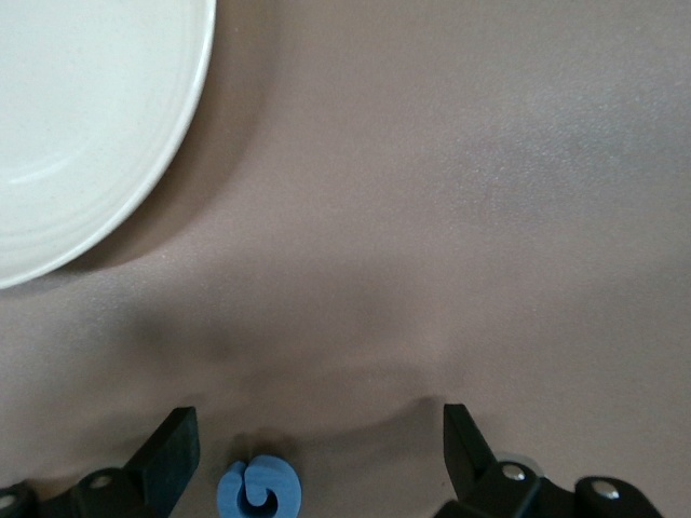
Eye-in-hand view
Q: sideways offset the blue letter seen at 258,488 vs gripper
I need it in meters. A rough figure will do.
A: It's 0.02 m left.
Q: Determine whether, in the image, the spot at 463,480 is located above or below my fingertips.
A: In the image, the spot at 463,480 is below the fingertips.
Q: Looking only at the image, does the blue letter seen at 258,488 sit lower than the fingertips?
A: Yes.
